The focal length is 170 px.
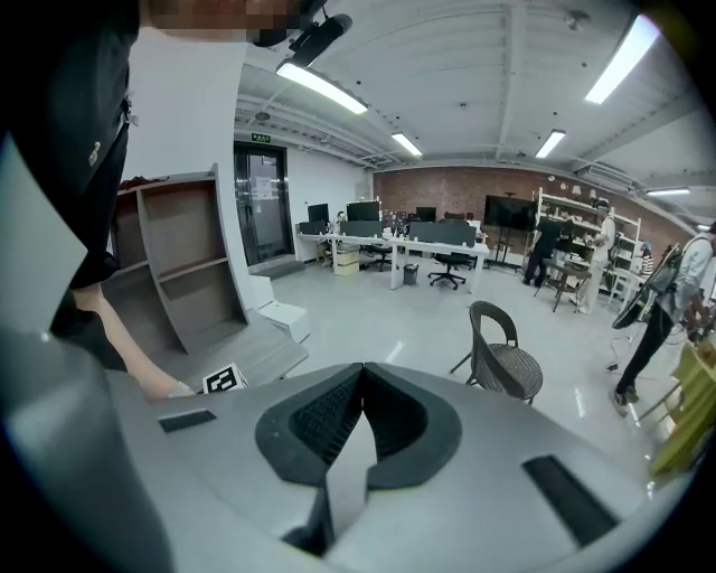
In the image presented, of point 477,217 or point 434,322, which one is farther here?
point 477,217

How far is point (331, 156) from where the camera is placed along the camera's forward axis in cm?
383.5

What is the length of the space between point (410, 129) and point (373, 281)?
3.188 m

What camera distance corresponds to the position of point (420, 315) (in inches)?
76.76

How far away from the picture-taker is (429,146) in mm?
3323

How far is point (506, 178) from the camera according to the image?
2.990 meters

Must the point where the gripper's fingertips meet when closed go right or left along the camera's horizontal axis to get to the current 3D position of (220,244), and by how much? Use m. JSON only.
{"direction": "left", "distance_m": 0.508}

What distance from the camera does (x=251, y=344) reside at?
1.662 feet

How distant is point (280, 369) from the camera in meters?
0.419

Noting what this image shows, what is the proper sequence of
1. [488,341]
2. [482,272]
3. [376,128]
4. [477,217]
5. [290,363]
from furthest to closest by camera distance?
1. [477,217]
2. [482,272]
3. [376,128]
4. [488,341]
5. [290,363]

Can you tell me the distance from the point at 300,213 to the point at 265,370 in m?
3.928

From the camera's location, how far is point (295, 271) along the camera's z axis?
11.766 ft

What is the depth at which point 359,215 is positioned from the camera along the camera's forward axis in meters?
2.601

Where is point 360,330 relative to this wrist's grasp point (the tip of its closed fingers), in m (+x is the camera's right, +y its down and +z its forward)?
(-0.006, 0.449, 1.617)

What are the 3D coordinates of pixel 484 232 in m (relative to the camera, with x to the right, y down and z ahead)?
(3.080, -1.261, 3.619)

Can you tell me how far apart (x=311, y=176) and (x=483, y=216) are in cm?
443.9

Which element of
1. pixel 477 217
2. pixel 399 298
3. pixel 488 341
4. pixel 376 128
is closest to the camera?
pixel 488 341

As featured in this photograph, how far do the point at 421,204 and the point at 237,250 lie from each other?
501.0 centimetres

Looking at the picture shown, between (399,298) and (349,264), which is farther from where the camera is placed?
(349,264)

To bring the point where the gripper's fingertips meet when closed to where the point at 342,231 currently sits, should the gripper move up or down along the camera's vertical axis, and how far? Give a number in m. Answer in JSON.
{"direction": "up", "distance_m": 0.927}

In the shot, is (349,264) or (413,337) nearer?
(413,337)

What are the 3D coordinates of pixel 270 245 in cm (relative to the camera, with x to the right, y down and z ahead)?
(-199.6, -80.1, 337.9)

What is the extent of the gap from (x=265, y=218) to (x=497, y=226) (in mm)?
5287

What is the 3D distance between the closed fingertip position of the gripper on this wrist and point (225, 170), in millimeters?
833

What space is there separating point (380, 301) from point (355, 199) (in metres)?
3.879

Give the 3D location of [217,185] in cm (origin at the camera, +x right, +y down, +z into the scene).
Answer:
(-46.6, -31.4, 40.3)

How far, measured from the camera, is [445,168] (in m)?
3.796
